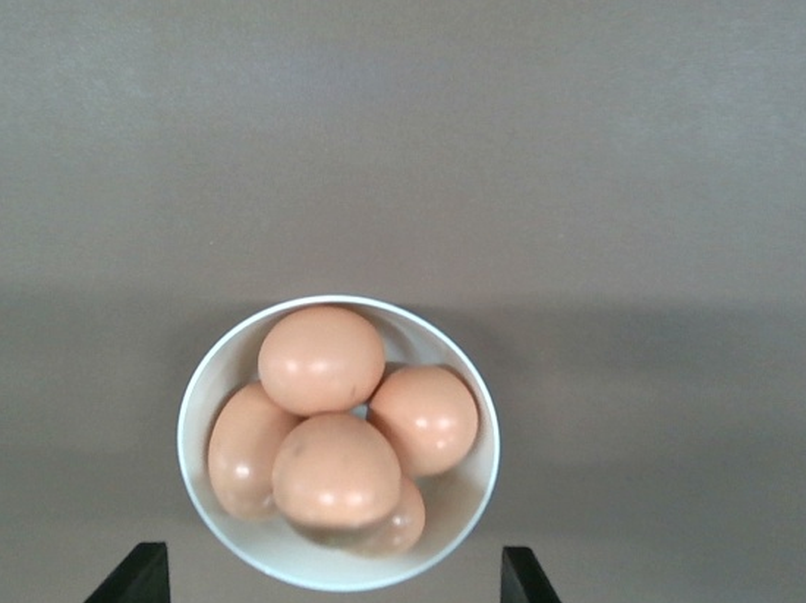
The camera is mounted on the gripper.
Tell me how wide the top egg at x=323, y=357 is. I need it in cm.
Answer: 4.5 centimetres.
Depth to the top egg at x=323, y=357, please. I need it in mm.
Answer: 195 millimetres.
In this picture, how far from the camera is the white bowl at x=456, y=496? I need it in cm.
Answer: 22.7 centimetres.
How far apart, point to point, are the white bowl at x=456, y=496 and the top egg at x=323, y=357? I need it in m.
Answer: 0.081 metres.
